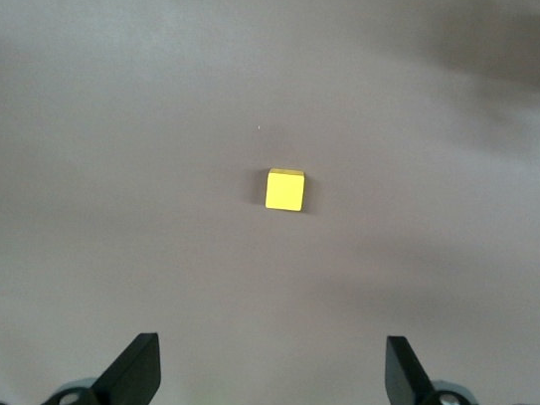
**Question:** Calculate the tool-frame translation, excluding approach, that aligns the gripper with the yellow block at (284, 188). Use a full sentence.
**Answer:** The gripper should go 0.9 cm to the left and 4.0 cm up.

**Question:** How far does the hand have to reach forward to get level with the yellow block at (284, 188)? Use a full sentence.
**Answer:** Counting only the direction the gripper points, the yellow block at (284, 188) is ahead of the jaw tips by 37.0 cm.

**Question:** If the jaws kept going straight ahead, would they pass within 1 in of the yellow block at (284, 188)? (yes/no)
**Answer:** no

